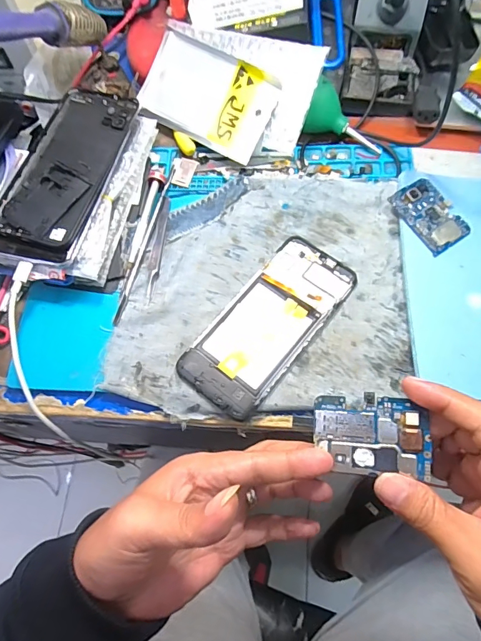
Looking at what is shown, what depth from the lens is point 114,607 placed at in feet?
0.747

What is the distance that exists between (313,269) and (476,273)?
13.7 cm

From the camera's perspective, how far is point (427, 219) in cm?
36.4

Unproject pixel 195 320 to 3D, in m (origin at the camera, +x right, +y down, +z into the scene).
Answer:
(-0.038, 0.000, 0.352)

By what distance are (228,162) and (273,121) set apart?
0.187ft

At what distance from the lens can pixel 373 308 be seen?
0.346 meters

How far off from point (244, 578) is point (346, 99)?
0.568 m

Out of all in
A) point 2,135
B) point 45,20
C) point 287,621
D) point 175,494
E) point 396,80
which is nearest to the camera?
point 175,494

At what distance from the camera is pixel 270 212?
38.9cm

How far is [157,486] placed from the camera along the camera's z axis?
237 mm

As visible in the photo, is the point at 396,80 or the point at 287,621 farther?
the point at 287,621

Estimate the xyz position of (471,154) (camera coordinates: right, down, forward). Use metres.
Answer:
(0.226, -0.163, 0.405)

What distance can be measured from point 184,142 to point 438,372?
1.019 feet

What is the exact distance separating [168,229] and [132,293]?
69mm

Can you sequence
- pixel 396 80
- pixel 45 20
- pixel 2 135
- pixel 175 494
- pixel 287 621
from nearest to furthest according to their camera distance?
pixel 175 494
pixel 45 20
pixel 2 135
pixel 396 80
pixel 287 621

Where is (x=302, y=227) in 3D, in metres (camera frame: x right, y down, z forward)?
(0.057, -0.085, 0.380)

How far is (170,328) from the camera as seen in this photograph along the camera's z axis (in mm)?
350

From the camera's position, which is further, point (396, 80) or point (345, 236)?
point (396, 80)

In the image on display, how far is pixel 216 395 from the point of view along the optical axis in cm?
31.9

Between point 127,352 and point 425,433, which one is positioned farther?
point 127,352

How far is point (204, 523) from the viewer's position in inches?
7.63

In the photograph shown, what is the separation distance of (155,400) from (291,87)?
0.974ft

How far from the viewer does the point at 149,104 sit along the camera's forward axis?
16.41 inches
